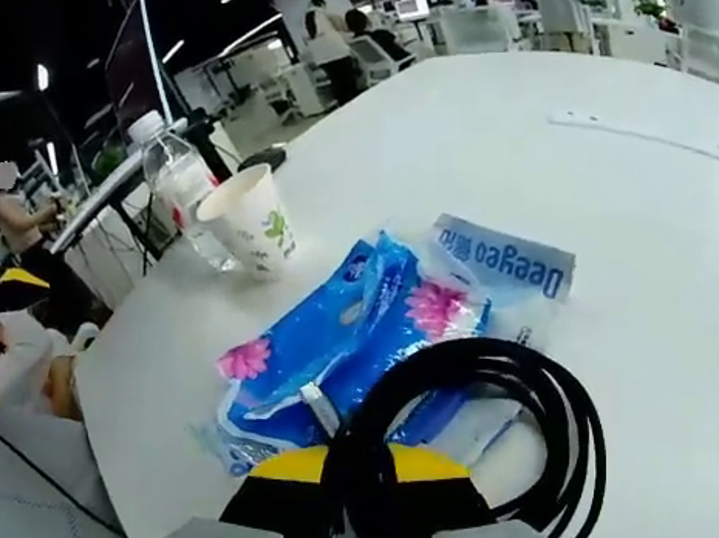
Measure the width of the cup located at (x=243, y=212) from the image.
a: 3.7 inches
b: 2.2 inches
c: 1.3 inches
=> b
